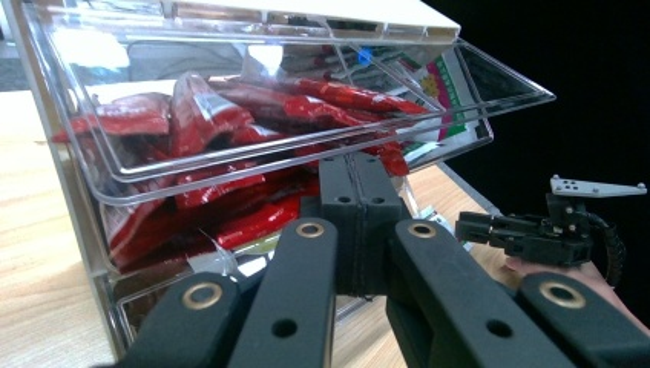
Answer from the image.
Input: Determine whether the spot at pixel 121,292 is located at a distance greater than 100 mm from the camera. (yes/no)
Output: Yes.
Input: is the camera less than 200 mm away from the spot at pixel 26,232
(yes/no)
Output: No.
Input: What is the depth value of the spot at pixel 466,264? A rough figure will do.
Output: 66 mm.
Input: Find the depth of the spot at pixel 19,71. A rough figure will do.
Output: 1215 mm.
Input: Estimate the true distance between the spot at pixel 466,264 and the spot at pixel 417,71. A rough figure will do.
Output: 223 mm.
